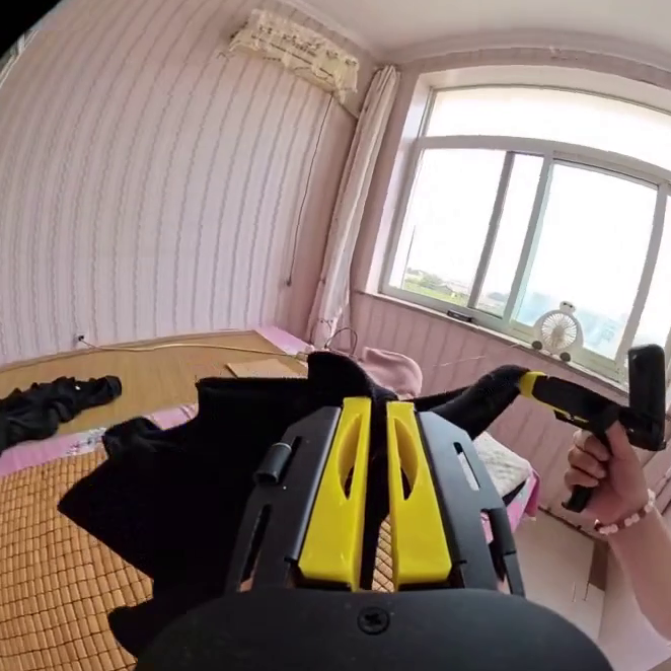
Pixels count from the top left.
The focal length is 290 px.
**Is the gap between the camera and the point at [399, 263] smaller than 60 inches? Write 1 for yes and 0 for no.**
0

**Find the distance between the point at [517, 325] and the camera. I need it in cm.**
178.5 centimetres

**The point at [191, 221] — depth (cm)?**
185.5 centimetres

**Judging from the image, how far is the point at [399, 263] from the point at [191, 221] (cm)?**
173.2 centimetres

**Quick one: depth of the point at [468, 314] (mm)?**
2040 millimetres

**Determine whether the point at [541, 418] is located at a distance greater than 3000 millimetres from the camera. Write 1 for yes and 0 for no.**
0

